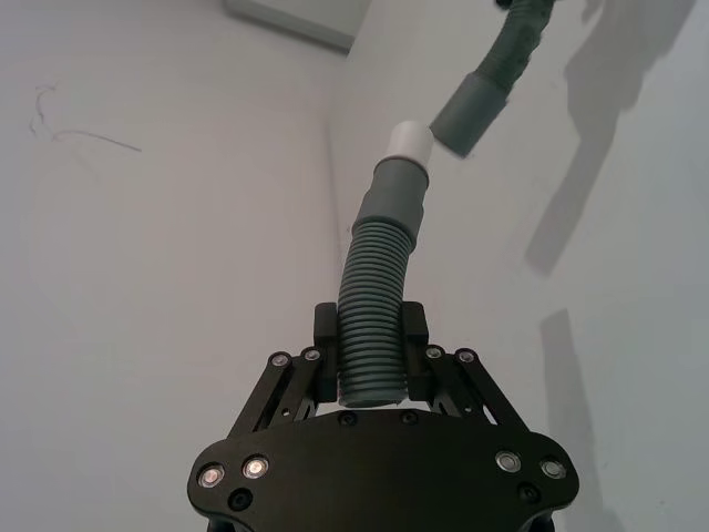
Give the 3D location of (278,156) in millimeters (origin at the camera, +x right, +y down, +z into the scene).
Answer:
(-127, -189, 741)

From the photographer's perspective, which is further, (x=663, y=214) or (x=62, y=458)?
(x=62, y=458)

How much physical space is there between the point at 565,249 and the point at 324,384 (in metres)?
0.184

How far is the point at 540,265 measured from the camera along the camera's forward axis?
0.266m

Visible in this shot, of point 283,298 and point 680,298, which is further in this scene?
point 283,298

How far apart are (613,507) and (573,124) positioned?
0.712 feet

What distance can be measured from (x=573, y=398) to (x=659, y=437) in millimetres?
43

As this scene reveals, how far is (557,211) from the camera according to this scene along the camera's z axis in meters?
0.267

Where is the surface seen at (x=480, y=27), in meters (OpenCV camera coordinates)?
(0.123, -0.234, 0.420)

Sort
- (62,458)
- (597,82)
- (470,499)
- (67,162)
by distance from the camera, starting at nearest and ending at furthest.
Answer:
1. (470,499)
2. (597,82)
3. (62,458)
4. (67,162)

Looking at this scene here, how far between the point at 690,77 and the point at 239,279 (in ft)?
1.631

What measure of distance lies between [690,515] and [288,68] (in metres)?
0.928

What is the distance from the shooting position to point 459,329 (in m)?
0.312

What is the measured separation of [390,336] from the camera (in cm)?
14.4

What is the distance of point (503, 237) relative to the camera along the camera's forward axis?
302mm

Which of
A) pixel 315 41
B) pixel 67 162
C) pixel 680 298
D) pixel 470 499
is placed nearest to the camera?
pixel 470 499

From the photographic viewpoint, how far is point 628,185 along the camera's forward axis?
23.0 centimetres

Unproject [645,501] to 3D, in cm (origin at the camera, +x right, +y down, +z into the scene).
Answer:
(12.0, 9.6, 17.8)

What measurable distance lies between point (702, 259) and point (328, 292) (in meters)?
0.483

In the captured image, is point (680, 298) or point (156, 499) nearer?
point (680, 298)

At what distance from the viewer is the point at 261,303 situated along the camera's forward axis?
0.575 m

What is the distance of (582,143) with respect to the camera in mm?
266

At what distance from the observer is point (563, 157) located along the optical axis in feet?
0.907
